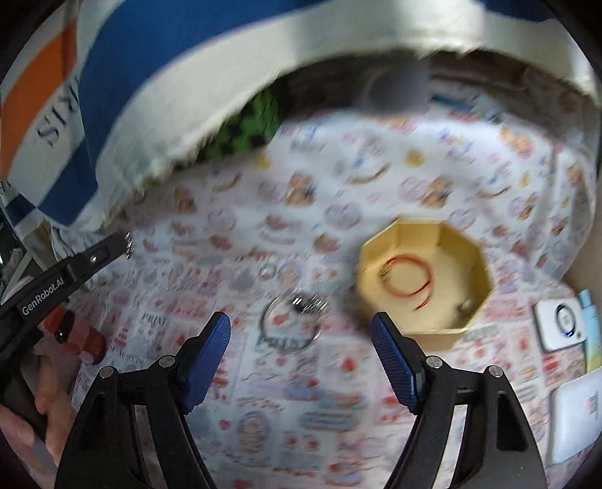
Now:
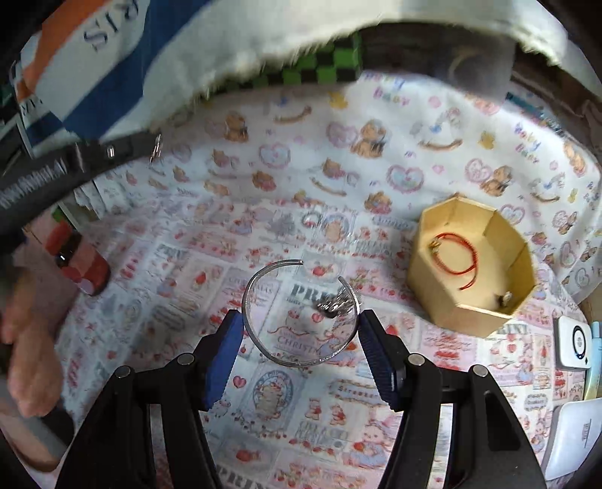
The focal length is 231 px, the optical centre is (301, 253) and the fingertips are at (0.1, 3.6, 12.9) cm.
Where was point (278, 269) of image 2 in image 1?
[243, 323]
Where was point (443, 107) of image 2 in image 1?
[360, 140]
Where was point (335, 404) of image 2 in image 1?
[308, 434]
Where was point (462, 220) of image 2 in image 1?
[411, 238]
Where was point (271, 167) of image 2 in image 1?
[222, 230]
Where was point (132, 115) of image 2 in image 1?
[95, 201]
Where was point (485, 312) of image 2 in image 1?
[432, 333]
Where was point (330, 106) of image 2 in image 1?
[255, 168]
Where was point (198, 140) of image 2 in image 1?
[157, 215]
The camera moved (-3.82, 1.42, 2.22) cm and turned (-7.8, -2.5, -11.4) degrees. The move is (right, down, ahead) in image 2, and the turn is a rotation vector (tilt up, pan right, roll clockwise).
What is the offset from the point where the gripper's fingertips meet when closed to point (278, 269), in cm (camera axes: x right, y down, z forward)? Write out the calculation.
Match in image 1: (243, 323)
Lens distortion: too large to triangulate
Depth by eye ~ 21.1 cm
Right of the camera = (x - centre x) * depth / focal length = (278 - 301) * 21.1 / 231 = -2.1 cm
Down from the camera = (y - centre y) * depth / focal length = (269 - 253) * 21.1 / 231 = 1.5 cm
From the fingertips = (right, down, depth) - fingertips = (-2.1, 1.5, 21.1) - (0.1, 3.6, 12.9) = (-2.2, -2.1, 8.2) cm
Would closing now pinch that exact spot? no
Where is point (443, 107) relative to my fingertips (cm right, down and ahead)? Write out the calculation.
Match in image 1: (360, 140)
Lens distortion: too large to triangulate
Depth by eye ~ 12.9 cm
Right of the camera ~ 11.2 cm
Down from the camera ~ -11.5 cm
From the fingertips = (right, down, depth) - fingertips = (11.2, -11.5, 12.9) - (0.1, 3.6, 12.9) = (11.1, -15.1, 0.0) cm
Would closing now pinch that exact spot? no
